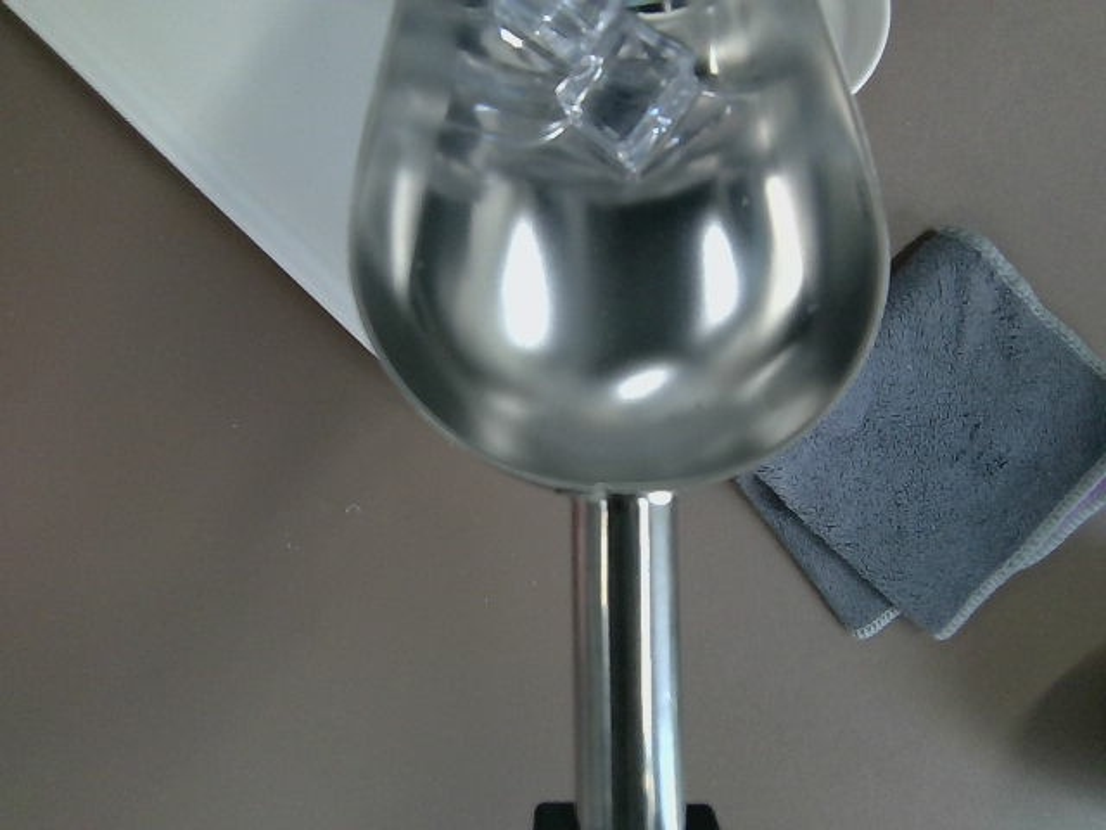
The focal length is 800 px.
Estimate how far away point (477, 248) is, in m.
0.148
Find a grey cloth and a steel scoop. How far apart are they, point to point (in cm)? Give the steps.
Grey cloth: pixel (951, 471), depth ≈ 31.2 cm
Steel scoop: pixel (619, 336), depth ≈ 14.2 cm
Difference across the image ≈ 14.8 cm
Depth difference = 31.2 - 14.2 = 17.0 cm
Straight-line distance = sqrt(difference across the image^2 + depth difference^2) = sqrt(14.8^2 + 17.0^2) = 22.5 cm
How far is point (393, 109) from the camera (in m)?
0.164
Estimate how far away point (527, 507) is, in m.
0.314
